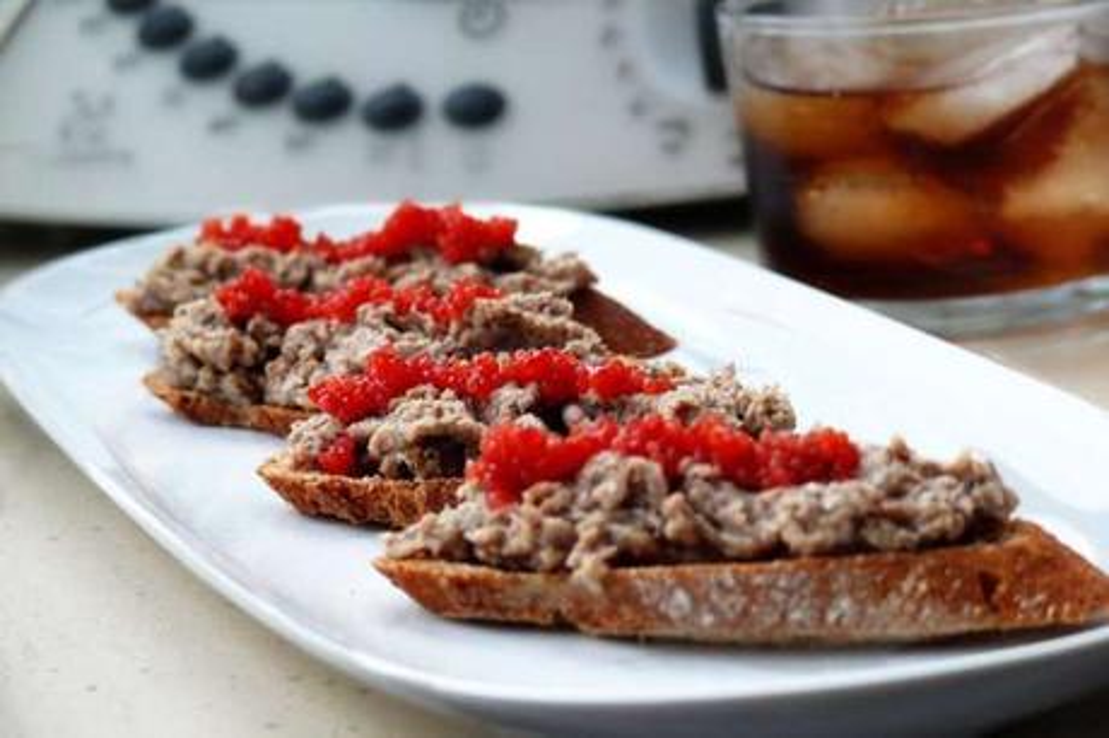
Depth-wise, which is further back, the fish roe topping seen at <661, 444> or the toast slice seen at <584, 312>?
toast slice
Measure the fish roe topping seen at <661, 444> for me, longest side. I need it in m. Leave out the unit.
0.06
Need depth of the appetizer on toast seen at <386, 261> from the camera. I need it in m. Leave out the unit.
0.65
